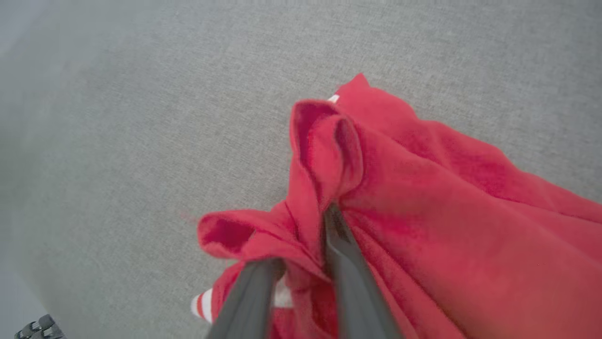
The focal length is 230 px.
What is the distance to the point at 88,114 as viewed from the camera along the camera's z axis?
0.21m

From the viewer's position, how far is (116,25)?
0.25 m

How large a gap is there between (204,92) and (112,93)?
0.10m

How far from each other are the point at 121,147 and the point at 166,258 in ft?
0.33

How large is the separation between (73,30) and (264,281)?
413mm

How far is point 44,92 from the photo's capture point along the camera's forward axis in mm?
244

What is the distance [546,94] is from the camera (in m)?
0.13

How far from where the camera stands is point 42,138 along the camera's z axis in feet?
0.72

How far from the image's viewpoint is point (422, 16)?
16.2cm

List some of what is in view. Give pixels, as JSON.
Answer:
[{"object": "garment", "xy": [447, 226]}]

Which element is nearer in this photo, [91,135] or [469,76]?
[469,76]

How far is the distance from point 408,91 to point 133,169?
0.668 feet

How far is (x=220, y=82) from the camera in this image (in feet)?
0.59

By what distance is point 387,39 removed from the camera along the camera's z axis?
6.30 inches

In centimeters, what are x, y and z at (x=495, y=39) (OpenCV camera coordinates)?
(12.8, -8.6, 14.5)

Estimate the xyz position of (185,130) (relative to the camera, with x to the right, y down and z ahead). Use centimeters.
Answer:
(-8.6, -3.0, 17.2)
